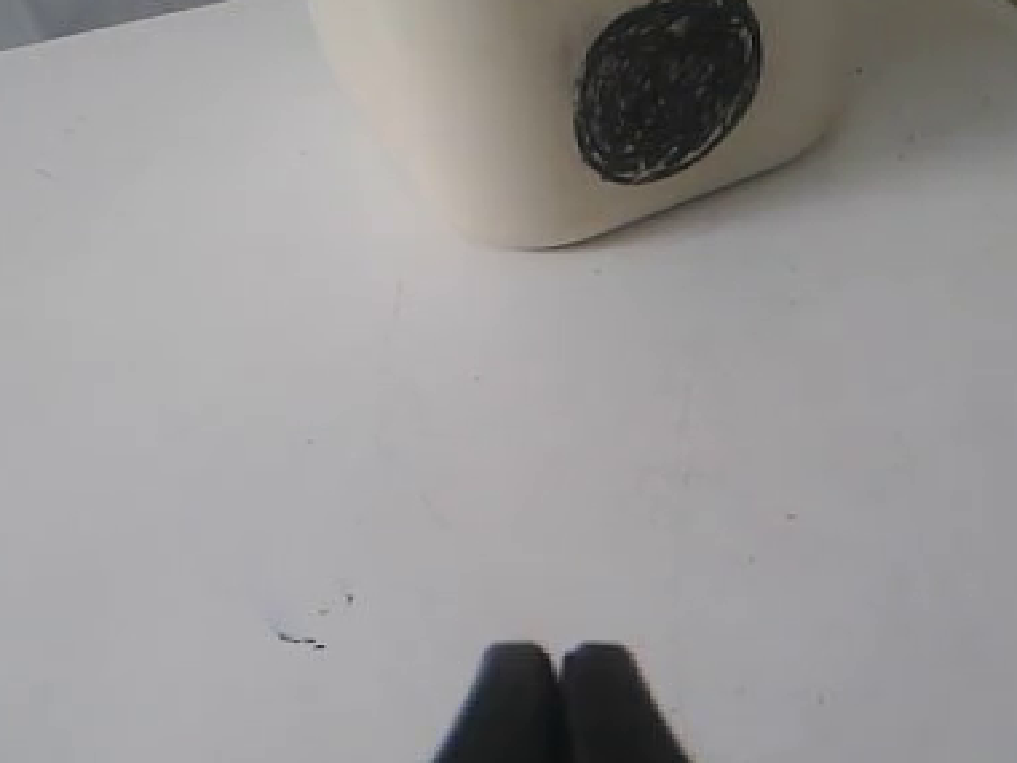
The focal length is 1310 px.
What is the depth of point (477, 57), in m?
0.406
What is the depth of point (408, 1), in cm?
39.7
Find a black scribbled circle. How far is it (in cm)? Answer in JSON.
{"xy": [670, 73], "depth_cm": 42.9}
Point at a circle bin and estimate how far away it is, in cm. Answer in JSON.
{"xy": [563, 84], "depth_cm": 41.7}
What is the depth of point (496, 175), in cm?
44.2
